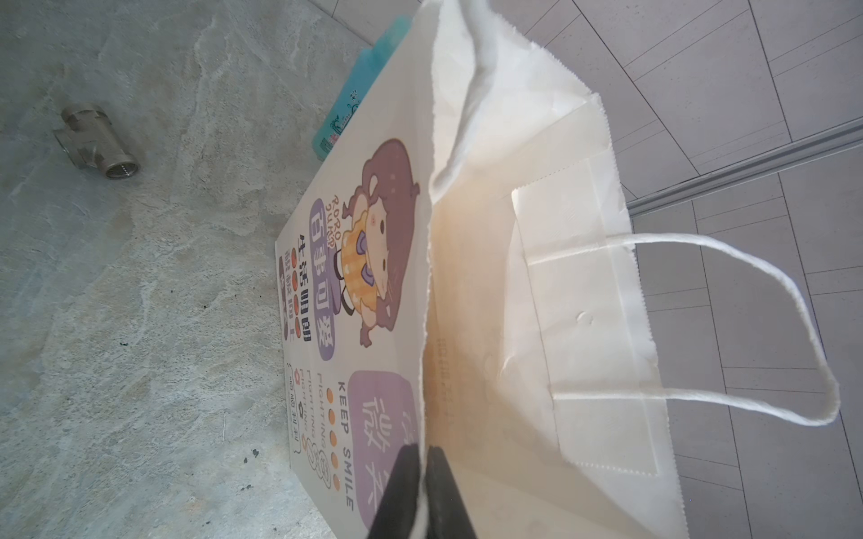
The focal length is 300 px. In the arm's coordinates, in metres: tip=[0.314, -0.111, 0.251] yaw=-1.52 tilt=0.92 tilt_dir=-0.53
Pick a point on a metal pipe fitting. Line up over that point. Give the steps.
Metal pipe fitting: pixel (88, 139)
Spot straight below the gripper: (379, 441)
Offset right in the picture ≈ -0.151 m
Offset up in the picture ≈ 0.187 m
Picture right, in the arm's axes = (cos(yaw), sin(yaw)) = (cos(-1.52), sin(-1.52)) = (0.051, -0.999)
Picture up, in the arm's axes = (-sin(yaw), cos(yaw)) = (0.999, 0.051)
Move = offset right × picture right + offset up × picture up = -0.151 × (0.051, -0.999) + 0.187 × (0.999, 0.051) = (0.179, 0.160) m
New position = tip + move = (0.314, -0.111) + (0.179, 0.160) = (0.493, 0.049) m
Distance to move = √(0.179² + 0.160²) = 0.240 m
Lined up before the move (within 0.02 m)? 0.240 ≥ 0.02, so no
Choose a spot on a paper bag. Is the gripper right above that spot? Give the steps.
Paper bag: pixel (553, 442)
Spot straight below the gripper: (379, 441)
Offset right in the picture ≈ 0.138 m
Offset up in the picture ≈ -0.020 m
Picture right, in the arm's axes = (cos(yaw), sin(yaw)) = (cos(-1.52), sin(-1.52)) = (0.051, -0.999)
Picture up, in the arm's axes = (-sin(yaw), cos(yaw)) = (0.999, 0.051)
Move = offset right × picture right + offset up × picture up = 0.138 × (0.051, -0.999) + (-0.020) × (0.999, 0.051) = (-0.013, -0.139) m
New position = tip + move = (0.314, -0.111) + (-0.013, -0.139) = (0.301, -0.250) m
Distance to move = √((-0.013)² + (-0.139)²) = 0.140 m
Lined up (within 0.02 m)? 0.140 ≥ 0.02, so no
